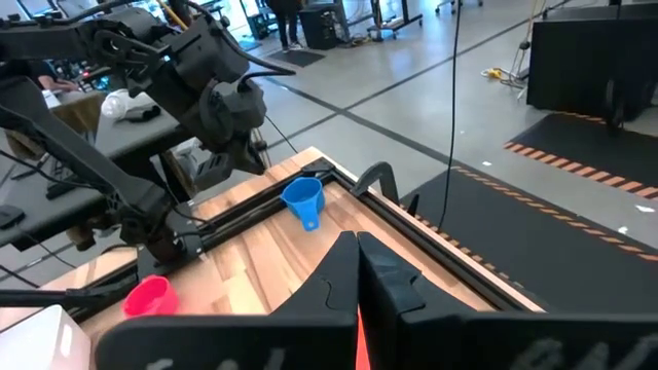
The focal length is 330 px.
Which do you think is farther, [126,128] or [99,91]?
[99,91]

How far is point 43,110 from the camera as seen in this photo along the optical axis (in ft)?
1.617

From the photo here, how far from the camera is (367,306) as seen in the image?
8.6cm

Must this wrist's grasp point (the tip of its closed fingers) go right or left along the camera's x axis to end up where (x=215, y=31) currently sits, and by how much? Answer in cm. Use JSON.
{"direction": "left", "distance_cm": 13.5}

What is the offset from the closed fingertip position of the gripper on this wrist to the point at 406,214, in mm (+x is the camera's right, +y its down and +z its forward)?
(129, 28, 469)

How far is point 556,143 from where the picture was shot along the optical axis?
1.908 metres

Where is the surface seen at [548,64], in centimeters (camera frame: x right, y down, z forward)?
(135.7, -75.2, 201.5)

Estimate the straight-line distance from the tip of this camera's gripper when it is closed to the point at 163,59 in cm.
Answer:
37.3

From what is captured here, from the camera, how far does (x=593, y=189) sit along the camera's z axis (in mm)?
1580

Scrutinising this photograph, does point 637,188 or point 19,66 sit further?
point 637,188

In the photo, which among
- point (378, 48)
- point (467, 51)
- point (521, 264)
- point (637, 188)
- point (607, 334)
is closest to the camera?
point (607, 334)

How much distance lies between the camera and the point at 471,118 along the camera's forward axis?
2395 mm

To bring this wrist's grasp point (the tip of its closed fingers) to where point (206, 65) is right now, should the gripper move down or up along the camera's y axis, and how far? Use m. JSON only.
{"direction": "up", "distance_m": 0.157}

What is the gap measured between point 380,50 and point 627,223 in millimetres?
3401

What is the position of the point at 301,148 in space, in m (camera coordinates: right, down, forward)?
(-0.198, -0.318, 2.727)

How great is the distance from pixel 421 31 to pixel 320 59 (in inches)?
54.36

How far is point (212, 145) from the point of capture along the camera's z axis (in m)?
0.455

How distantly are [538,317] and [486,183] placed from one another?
6.459ft

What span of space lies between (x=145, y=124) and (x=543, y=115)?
230.9 cm

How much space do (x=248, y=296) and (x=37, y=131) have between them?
39.5 cm

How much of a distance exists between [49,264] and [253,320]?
2901mm

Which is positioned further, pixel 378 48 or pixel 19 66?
pixel 378 48

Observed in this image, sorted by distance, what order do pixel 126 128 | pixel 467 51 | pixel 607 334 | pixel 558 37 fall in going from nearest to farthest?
pixel 607 334, pixel 126 128, pixel 558 37, pixel 467 51

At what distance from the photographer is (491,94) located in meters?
2.592

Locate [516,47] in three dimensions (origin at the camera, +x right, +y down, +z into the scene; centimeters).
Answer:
(180.5, -132.3, 313.1)

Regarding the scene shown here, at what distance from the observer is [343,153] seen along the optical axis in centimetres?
249.7

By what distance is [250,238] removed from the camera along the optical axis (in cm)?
65.2
